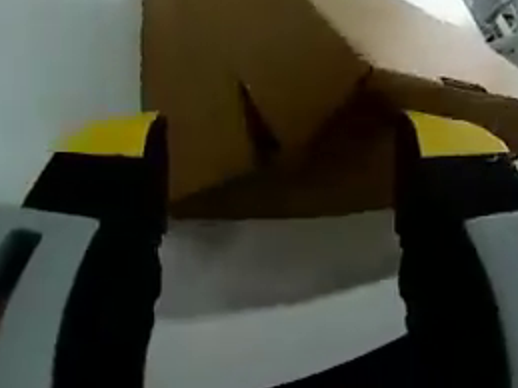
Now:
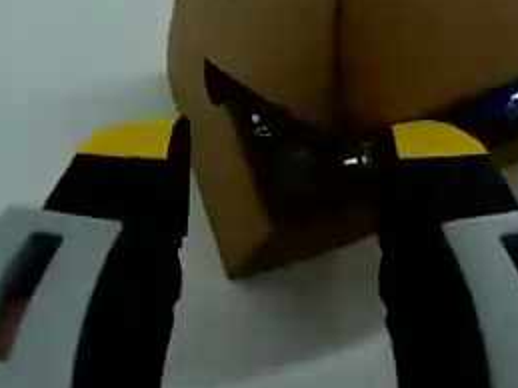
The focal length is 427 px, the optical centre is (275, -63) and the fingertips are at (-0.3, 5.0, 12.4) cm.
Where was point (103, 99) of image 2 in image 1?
[76, 9]
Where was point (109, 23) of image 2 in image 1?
out of view
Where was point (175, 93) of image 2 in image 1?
[145, 20]
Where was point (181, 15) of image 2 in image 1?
out of view
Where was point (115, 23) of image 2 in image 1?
out of view
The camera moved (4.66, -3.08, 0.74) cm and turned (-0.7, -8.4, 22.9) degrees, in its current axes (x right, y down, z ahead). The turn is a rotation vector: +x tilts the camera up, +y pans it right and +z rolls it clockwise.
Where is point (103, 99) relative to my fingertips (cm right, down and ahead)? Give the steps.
Same point in image 1: (76, 9)
Lens distortion: too large to triangulate
Depth ≈ 24.6 cm
Right of the camera ≈ -11.2 cm
Down from the camera ≈ 10.4 cm
From the fingertips = (right, down, depth) - fingertips = (-11.2, 10.4, 24.6) - (-0.3, 5.0, 12.4) = (-10.9, 5.4, 12.2) cm
Is that point where the fingertips would close? no
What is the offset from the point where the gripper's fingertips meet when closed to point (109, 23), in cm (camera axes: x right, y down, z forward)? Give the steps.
Same point in image 1: out of view, so can't triangulate
Depth ≈ 30.4 cm
Right of the camera ≈ -12.8 cm
Down from the camera ≈ 6.5 cm
From the fingertips = (right, down, depth) - fingertips = (-12.8, 6.5, 30.4) - (-0.3, 5.0, 12.4) = (-12.5, 1.5, 18.0) cm
Is that point where the fingertips would close? no
